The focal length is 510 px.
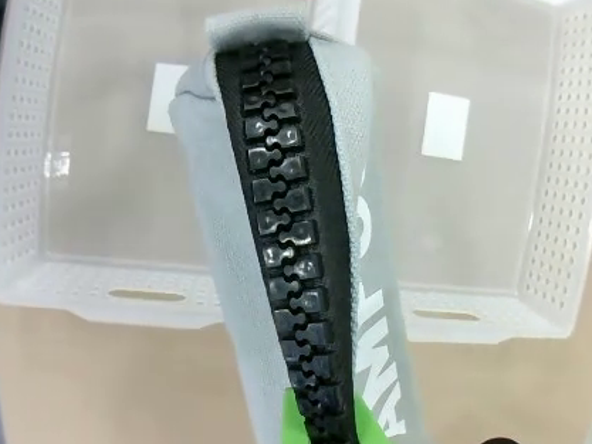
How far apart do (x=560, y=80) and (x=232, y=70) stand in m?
0.36

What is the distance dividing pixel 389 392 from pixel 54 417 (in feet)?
1.10

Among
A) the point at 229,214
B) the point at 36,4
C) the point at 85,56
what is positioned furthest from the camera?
the point at 85,56

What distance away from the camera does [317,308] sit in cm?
11.6

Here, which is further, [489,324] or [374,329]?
[489,324]

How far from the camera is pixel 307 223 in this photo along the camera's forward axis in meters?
0.12

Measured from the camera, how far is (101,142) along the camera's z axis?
0.36 meters

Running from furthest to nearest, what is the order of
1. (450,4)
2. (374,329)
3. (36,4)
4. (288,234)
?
(450,4)
(36,4)
(374,329)
(288,234)

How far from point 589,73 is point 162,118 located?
330 mm

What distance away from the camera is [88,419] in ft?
1.29

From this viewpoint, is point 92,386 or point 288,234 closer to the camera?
point 288,234

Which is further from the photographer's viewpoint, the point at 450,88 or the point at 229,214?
the point at 450,88

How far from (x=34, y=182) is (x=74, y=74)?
0.08m

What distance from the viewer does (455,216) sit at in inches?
15.96

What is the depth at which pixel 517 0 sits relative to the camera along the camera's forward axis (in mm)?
384

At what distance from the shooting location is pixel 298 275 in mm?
116

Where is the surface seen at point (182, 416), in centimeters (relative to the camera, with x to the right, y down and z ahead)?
(-9.7, 16.1, 40.4)

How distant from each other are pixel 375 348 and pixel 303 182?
90 mm

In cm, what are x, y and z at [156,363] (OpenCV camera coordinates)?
(-11.3, 11.2, 39.4)

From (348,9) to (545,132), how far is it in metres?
0.21

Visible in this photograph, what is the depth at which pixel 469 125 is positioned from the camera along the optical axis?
39.5 cm

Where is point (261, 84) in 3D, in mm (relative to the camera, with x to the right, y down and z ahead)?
(-9, -34, 124)

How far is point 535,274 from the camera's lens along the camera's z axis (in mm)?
403
